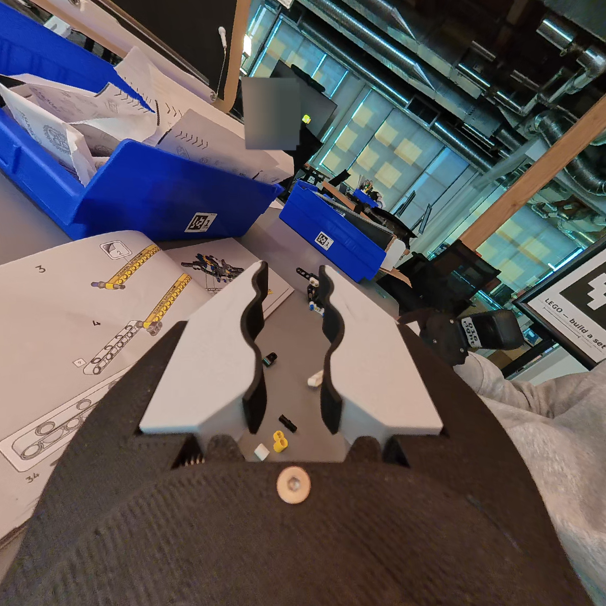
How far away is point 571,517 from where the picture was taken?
8.72 inches

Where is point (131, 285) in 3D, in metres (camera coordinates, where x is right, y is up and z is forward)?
(-0.123, 0.013, 0.197)

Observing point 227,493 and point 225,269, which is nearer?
point 227,493

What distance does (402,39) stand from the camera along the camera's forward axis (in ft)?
13.119

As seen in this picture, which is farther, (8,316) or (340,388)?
(8,316)

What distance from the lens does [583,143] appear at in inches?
90.12

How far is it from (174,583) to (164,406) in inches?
1.36

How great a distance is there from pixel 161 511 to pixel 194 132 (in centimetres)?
25.9

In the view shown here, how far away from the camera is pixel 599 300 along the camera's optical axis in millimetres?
706

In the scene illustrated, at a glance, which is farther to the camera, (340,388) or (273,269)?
(273,269)

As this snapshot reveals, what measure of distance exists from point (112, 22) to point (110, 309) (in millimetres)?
317

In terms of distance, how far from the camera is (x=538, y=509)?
53mm

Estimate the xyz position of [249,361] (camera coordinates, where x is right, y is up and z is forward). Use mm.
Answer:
(-16, -16, 80)

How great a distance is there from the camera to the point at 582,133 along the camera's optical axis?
7.491 ft

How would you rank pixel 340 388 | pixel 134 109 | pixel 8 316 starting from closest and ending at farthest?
pixel 340 388 < pixel 8 316 < pixel 134 109

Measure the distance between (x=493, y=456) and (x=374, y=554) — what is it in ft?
0.110

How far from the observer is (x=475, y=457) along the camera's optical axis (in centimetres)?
6.0

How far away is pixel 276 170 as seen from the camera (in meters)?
0.360

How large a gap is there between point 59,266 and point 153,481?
0.189 metres

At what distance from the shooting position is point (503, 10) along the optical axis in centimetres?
291.5

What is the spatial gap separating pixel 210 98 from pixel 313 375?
0.431m

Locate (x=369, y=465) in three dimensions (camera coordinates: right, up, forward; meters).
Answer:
(0.012, -0.031, 0.054)

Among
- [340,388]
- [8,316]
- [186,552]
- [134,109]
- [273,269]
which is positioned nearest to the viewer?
[186,552]
